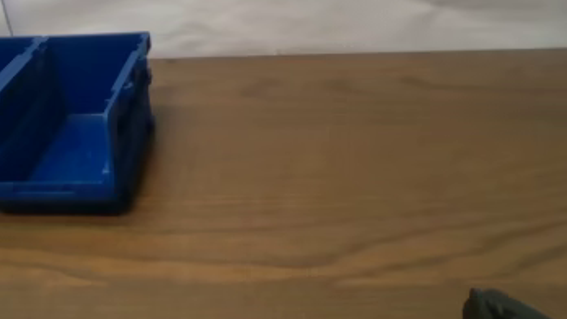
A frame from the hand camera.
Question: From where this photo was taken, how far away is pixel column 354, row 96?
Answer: 53 centimeters.

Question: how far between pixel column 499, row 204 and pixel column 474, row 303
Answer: 32 centimeters.

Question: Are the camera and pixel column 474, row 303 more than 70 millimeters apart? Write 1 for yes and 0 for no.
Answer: 1

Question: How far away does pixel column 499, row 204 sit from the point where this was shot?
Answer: 40 centimeters.

